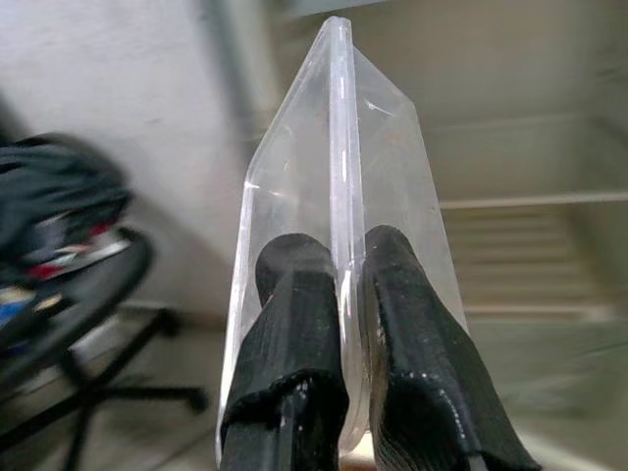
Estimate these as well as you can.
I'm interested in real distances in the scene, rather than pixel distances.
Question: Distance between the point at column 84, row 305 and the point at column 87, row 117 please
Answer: Approx. 44.0 cm.

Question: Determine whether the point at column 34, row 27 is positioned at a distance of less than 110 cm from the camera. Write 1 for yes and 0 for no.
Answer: 1

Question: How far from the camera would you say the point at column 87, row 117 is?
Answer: Approx. 90.3 cm.

